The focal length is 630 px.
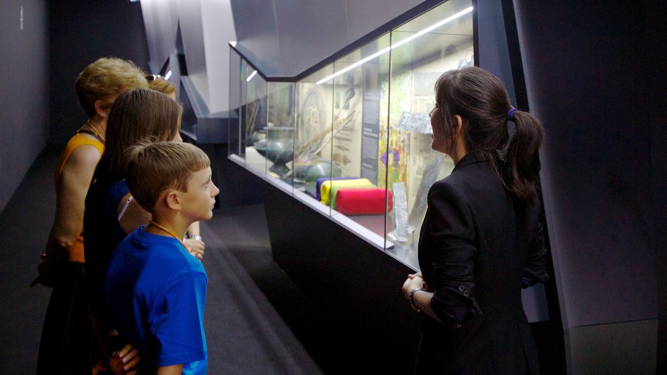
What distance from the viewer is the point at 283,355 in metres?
3.47

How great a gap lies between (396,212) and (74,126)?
60.3 ft

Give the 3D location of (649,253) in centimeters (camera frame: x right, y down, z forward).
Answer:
(107, 22, 212)

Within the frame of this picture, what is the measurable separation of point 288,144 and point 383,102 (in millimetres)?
1983

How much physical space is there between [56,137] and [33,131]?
6.54m

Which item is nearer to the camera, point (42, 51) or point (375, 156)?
point (375, 156)

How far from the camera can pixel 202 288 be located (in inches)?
52.4

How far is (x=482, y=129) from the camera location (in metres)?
1.51

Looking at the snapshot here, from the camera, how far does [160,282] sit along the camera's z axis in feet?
4.21

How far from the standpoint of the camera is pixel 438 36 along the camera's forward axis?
8.03ft

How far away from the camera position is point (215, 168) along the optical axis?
29.8ft

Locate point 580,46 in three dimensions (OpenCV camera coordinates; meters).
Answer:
(0.83, -0.47, 2.10)

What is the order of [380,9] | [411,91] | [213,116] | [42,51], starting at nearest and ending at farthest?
[411,91] < [380,9] < [213,116] < [42,51]

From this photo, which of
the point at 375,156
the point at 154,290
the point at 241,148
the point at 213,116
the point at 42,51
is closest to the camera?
the point at 154,290

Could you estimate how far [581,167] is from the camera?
6.81 ft

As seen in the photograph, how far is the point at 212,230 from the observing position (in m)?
7.09

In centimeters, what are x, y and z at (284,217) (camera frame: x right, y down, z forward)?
(-40, 24, 504)

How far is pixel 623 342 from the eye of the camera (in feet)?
6.82

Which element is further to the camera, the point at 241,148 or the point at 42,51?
the point at 42,51

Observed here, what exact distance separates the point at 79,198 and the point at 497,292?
4.21 feet

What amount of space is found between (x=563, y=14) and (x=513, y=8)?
177 millimetres

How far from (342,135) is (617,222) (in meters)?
1.99

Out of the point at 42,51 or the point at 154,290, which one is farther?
the point at 42,51
